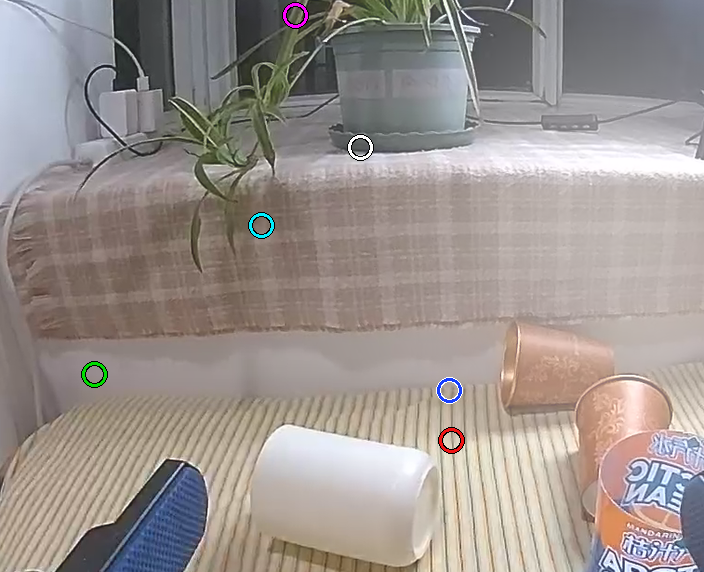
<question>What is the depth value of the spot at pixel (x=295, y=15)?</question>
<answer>16.6 in</answer>
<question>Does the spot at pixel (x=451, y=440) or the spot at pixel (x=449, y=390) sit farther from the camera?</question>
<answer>The spot at pixel (x=449, y=390)</answer>
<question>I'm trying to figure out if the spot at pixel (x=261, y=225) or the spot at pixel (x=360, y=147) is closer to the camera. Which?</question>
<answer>The spot at pixel (x=261, y=225)</answer>
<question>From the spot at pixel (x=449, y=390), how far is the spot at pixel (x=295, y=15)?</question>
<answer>13.6 in</answer>
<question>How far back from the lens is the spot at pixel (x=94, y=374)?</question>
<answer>20.3 in</answer>
